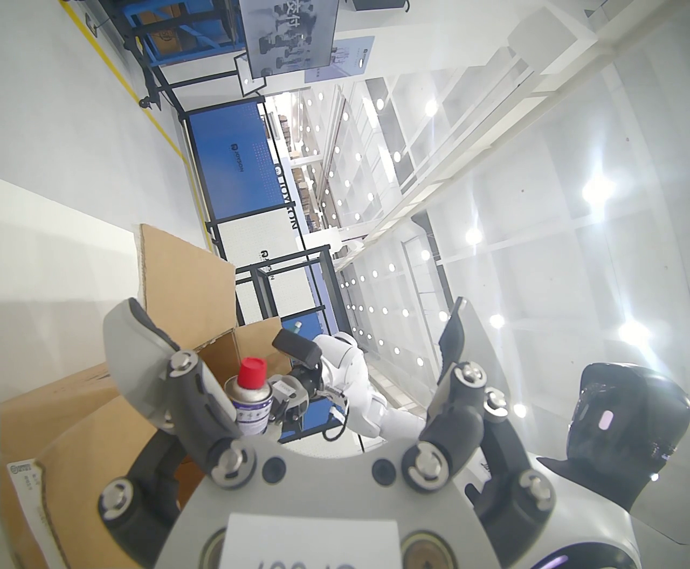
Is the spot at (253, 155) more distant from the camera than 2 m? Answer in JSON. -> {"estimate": true}
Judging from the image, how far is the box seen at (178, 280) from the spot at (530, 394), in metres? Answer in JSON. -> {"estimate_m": 5.76}
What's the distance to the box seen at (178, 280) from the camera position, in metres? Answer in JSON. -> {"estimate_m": 0.25}
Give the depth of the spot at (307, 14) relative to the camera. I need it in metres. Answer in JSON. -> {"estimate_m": 1.99}
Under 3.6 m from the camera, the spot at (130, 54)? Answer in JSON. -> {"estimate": true}
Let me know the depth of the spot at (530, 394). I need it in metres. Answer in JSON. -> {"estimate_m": 4.32}
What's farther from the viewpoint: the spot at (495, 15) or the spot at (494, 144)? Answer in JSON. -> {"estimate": "spot at (494, 144)"}
